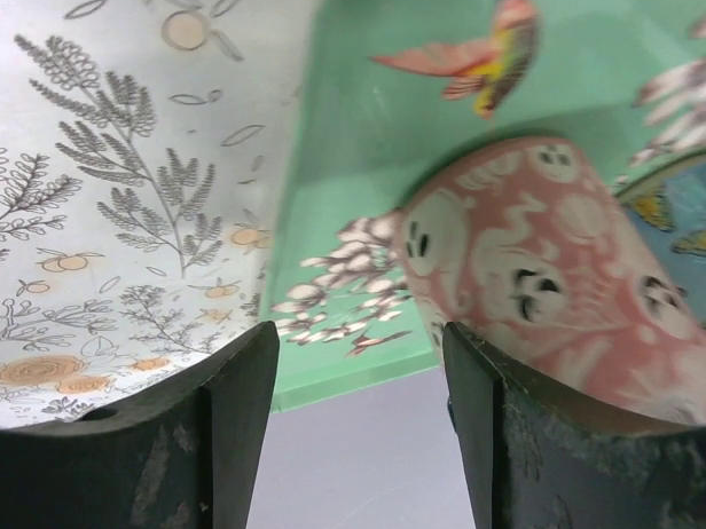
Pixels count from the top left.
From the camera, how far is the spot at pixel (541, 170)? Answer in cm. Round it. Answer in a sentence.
The camera is separated from the spot at pixel (541, 170) by 15 cm.
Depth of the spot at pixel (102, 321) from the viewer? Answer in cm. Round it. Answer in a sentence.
Relative to the camera, the spot at pixel (102, 321) sits at a depth of 20 cm.
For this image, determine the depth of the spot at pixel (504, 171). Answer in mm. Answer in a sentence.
Seen from the camera, the spot at pixel (504, 171) lies at a depth of 155 mm.
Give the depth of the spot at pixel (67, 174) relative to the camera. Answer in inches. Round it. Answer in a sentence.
The z-distance from the camera to the spot at pixel (67, 174) is 5 in.
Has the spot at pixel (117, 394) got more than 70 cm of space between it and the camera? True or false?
false
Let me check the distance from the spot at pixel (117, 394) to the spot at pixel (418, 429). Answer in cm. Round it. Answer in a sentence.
The vector from the spot at pixel (117, 394) to the spot at pixel (418, 429) has a length of 35 cm.
